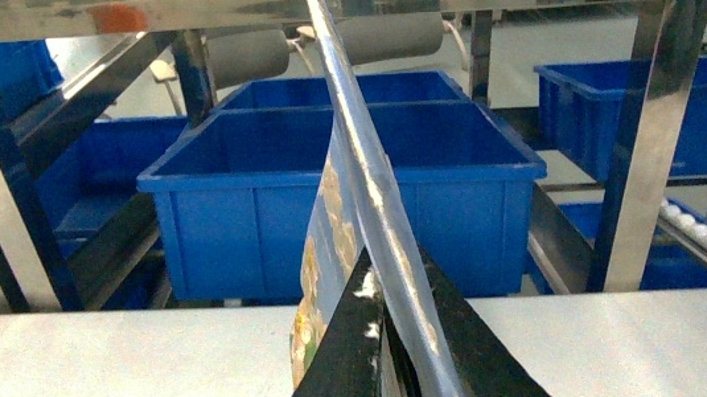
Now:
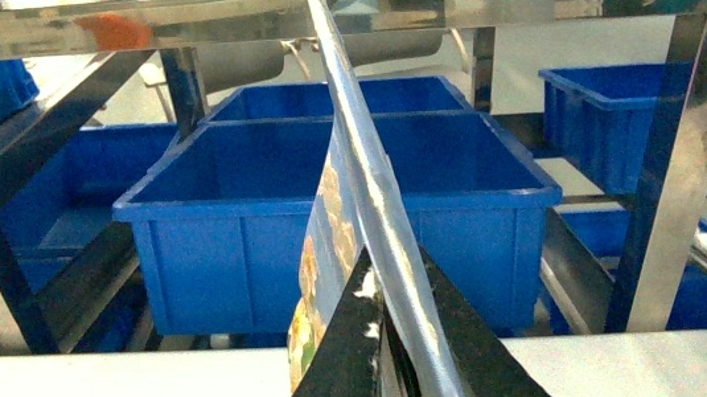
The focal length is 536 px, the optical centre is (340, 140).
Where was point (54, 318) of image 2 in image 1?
[83, 282]
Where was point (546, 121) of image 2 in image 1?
[540, 114]
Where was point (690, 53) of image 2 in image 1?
[653, 35]
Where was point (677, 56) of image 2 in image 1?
[643, 38]
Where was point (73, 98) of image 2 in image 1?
[92, 88]
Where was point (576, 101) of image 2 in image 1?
[568, 93]
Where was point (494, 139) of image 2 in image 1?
[488, 124]
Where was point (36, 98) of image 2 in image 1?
[60, 86]
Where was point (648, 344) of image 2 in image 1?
[625, 305]
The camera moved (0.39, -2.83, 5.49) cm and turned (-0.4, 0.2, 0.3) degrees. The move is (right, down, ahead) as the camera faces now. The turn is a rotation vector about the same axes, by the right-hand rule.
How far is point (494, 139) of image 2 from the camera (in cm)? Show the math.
In image 1: (488, 124)
Lens distortion: small
Corrected for the turn = (488, 124) rotated by (0.4, -0.2, -0.3) degrees = (486, 120)
Parallax in y = 120 − 139 = -19 px
Pixels from centre = 120 − 140 = -20 px
Depth = (focal length × move down − pixels from centre × move ahead) ÷ parallax = (536 × (-2.83) − (-20) × 5.49) ÷ (-19) = (-1516.88 − (-109.8)) ÷ (-19) = -1407.08 ÷ (-19) = 74.1 cm
